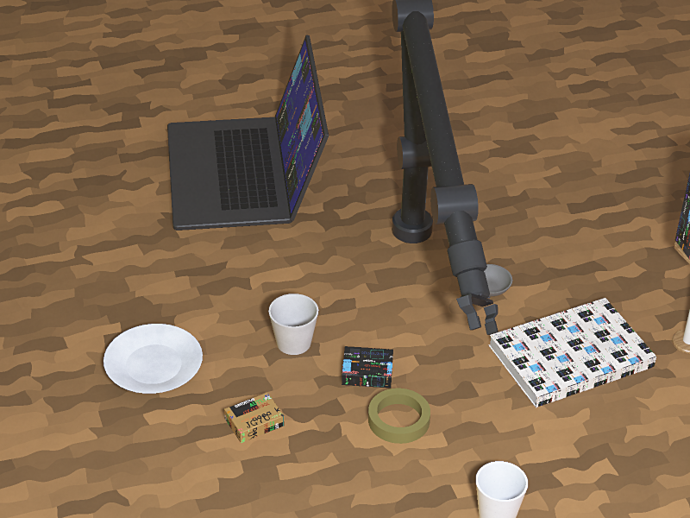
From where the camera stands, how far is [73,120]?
3.13 meters

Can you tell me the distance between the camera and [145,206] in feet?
9.58

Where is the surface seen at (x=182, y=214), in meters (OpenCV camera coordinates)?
(-0.319, -0.087, 2.885)

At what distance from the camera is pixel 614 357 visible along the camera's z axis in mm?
2589

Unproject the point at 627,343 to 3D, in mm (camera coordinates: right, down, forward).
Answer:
(502, 150, 2618)

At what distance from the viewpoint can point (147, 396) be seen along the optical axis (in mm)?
2533

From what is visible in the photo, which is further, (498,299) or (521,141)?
(521,141)

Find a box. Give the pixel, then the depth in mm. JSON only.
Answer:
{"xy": [367, 367], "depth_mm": 2559}

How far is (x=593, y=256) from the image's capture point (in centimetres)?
283.3

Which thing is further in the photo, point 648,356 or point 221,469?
point 648,356

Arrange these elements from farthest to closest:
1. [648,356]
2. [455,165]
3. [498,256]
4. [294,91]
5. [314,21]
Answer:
[314,21] > [294,91] > [498,256] > [648,356] > [455,165]

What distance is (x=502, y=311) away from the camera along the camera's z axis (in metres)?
2.71

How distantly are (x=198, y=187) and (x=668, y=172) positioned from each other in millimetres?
964

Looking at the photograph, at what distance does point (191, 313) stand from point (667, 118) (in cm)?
116.5

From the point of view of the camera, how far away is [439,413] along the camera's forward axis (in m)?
2.52

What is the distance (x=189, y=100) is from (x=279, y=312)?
2.474 feet

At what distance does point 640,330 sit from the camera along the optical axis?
2681 millimetres

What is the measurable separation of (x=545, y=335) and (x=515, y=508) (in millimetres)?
432
